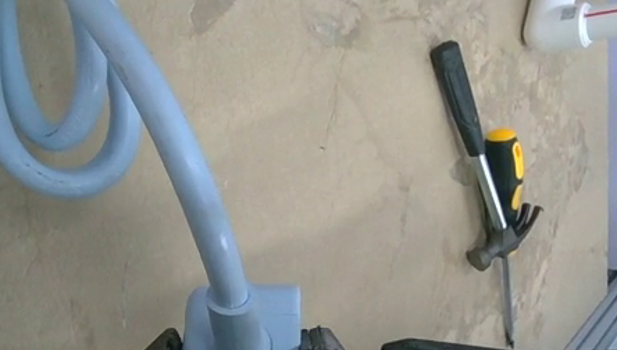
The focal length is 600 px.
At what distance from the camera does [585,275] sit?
0.673 m

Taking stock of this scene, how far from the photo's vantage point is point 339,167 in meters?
0.335

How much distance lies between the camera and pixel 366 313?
0.359 meters

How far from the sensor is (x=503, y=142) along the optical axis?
0.438m

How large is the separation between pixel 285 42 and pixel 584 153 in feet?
1.524

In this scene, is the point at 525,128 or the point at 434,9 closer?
the point at 434,9

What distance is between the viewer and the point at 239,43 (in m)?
0.277

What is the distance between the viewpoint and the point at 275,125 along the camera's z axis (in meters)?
0.296

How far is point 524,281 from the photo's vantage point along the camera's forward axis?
545mm

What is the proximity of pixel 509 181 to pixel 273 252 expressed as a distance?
0.732 feet

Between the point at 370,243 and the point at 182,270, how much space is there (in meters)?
0.140

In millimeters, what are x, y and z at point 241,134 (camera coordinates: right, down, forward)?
(-32, -18, 279)

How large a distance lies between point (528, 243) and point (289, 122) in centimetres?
33.4

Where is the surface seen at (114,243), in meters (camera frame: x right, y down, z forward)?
(-0.076, 0.027, 0.229)

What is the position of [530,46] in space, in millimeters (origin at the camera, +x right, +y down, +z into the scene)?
(183, -105, 515)

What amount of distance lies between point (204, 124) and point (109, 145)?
3.97 inches

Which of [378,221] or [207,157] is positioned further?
[378,221]

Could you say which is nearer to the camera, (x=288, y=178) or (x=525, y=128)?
(x=288, y=178)

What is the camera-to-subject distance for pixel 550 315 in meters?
0.600

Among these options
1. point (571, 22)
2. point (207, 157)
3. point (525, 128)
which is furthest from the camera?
point (525, 128)

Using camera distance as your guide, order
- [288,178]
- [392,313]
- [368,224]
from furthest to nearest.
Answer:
[392,313] → [368,224] → [288,178]

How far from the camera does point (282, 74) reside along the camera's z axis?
29.9 centimetres

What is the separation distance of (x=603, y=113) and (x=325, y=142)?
1.607 ft
